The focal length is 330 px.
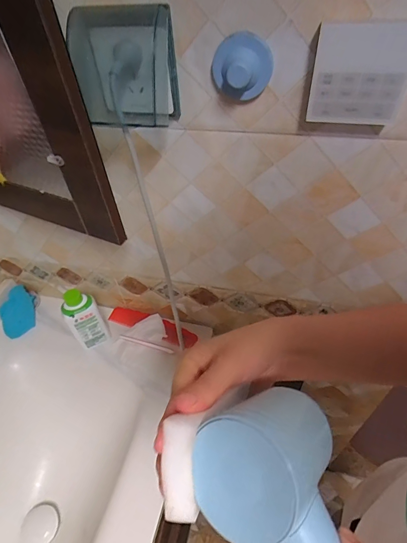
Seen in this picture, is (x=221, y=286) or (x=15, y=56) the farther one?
(x=221, y=286)

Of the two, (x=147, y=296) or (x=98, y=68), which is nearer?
(x=98, y=68)

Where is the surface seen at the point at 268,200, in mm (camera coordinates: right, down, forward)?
(90, -99, 459)

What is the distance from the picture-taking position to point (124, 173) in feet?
1.594

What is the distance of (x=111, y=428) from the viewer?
72.3 centimetres

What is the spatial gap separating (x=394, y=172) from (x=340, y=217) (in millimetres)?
82

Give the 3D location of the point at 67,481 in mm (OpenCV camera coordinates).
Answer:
(-274, 422, 667)

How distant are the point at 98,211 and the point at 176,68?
18.8cm

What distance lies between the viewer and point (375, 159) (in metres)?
0.387

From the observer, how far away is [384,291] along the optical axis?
1.704ft

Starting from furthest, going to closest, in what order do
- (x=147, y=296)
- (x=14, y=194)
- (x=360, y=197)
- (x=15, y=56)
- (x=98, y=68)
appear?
1. (x=147, y=296)
2. (x=14, y=194)
3. (x=360, y=197)
4. (x=98, y=68)
5. (x=15, y=56)

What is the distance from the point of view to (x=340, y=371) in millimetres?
322

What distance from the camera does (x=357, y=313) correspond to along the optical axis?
1.104 feet

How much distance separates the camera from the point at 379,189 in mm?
412

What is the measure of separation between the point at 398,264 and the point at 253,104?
0.305 metres

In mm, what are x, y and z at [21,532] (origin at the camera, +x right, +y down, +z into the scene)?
(-331, 473, 600)

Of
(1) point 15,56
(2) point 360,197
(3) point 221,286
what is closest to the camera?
(1) point 15,56

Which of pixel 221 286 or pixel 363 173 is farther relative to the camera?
pixel 221 286

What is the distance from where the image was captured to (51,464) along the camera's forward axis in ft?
2.194

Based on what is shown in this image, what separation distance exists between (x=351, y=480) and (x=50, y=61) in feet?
4.651

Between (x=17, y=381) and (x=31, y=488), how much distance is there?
20.5cm

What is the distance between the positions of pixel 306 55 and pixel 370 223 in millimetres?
224

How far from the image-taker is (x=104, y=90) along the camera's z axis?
0.392 metres
